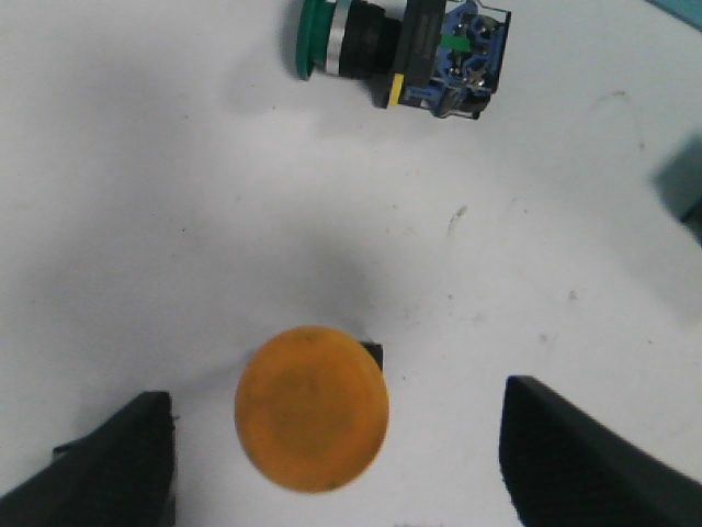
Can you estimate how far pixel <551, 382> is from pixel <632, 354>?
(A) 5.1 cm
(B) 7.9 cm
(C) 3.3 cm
(C) 3.3 cm
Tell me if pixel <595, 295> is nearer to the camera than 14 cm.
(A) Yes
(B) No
(B) No
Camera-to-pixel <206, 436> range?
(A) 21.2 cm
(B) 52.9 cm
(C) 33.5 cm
(A) 21.2 cm
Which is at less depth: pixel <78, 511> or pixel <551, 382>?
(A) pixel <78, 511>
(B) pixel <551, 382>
(A) pixel <78, 511>
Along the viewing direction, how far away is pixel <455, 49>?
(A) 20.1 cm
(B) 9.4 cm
(A) 20.1 cm
